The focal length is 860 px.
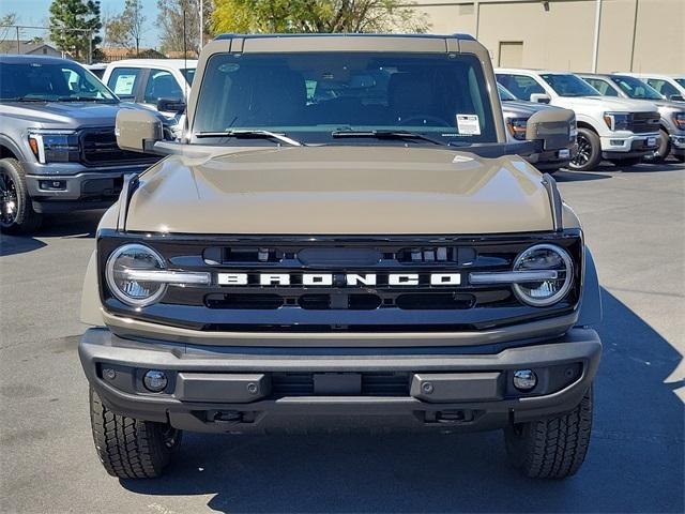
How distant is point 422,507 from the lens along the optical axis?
3.63m

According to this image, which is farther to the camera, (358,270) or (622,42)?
(622,42)

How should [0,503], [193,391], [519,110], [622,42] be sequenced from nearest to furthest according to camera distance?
[193,391] → [0,503] → [519,110] → [622,42]

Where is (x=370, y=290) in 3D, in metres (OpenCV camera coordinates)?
(0.10, 0.12, 3.08)

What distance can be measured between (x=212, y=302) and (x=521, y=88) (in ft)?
49.6

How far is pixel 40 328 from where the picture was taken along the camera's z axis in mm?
6094

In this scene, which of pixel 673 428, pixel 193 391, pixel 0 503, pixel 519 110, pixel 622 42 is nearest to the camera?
pixel 193 391

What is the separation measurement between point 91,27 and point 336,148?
58094mm

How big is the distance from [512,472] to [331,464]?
2.75 feet

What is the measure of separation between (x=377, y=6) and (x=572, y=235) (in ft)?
90.5

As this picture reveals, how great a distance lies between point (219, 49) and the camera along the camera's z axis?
15.9 ft

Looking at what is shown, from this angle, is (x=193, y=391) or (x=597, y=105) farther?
(x=597, y=105)

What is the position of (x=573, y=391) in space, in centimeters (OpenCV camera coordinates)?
(85, 49, 314)

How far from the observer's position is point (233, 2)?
92.3 feet

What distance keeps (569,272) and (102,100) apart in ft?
27.6

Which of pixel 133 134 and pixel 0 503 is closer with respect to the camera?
pixel 0 503

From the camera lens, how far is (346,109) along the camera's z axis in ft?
15.0

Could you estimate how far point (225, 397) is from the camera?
3.01 metres

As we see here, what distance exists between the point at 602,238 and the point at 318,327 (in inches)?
290

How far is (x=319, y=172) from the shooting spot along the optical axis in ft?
12.0

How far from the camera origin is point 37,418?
4.47 meters

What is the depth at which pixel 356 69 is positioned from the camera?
4.72m

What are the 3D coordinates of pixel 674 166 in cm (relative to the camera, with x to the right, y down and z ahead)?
(713, -194, 1834)
